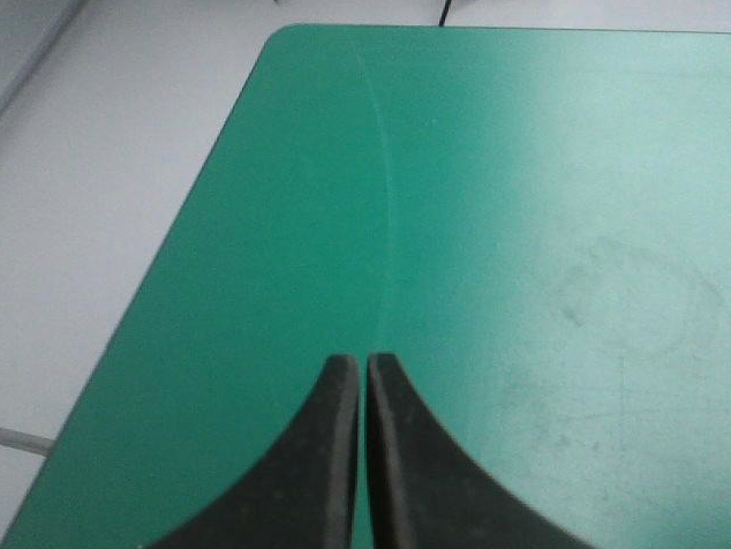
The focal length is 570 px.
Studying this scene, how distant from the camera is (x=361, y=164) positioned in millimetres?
448

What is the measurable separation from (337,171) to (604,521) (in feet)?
0.961

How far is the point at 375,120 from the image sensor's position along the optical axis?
46.8cm

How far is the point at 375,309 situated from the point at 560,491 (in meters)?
0.151

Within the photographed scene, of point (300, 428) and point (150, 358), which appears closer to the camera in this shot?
point (300, 428)

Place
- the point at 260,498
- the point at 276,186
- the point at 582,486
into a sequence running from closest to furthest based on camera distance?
the point at 260,498 < the point at 582,486 < the point at 276,186

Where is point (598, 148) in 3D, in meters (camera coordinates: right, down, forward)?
(0.170, -0.092, 0.415)

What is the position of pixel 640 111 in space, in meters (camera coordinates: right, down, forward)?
(0.204, -0.122, 0.424)

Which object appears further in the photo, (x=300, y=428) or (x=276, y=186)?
(x=276, y=186)

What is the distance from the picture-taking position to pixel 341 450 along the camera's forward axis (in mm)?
83

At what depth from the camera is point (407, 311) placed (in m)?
0.378

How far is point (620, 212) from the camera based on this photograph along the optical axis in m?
0.387

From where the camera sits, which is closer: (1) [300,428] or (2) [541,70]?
(1) [300,428]

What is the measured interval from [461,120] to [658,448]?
0.267 meters

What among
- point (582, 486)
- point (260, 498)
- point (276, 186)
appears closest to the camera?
point (260, 498)

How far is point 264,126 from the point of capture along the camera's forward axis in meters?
0.489

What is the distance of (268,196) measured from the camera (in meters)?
0.448

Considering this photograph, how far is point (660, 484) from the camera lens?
12.08 inches

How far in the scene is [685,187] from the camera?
1.271 feet

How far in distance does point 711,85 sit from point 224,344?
0.401 m

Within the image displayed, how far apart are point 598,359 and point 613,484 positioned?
69mm

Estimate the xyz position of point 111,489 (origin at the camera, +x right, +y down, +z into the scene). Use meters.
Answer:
(-0.154, 0.130, 0.355)

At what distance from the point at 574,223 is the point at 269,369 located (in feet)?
0.744
